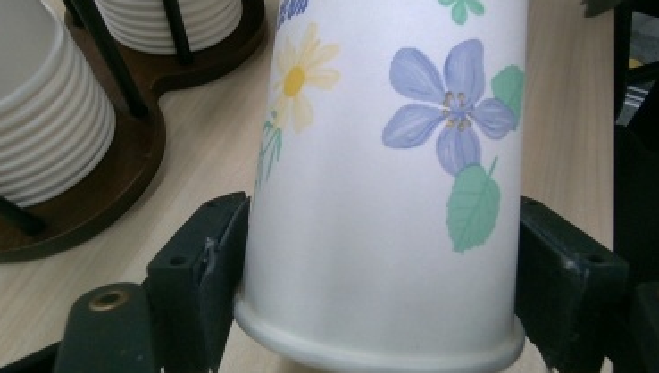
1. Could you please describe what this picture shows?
A black gripper holds an upside-down white paper cup with a floral print above a light wood-look surface, with stacks of white cups in a dark brown holder to the left.
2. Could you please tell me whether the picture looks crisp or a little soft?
The picture looks a little soft and slightly grainy.
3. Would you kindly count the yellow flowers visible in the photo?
One yellow flower
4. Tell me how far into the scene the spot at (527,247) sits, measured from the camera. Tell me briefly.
The spot at (527,247) sits about 7.2 centimeters away.
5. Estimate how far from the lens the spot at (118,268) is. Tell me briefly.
About 15.0 centimeters from the camera.
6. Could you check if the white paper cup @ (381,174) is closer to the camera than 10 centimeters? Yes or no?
yes
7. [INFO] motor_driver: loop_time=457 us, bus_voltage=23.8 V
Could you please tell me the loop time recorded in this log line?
The recorded loop time is 457 us.
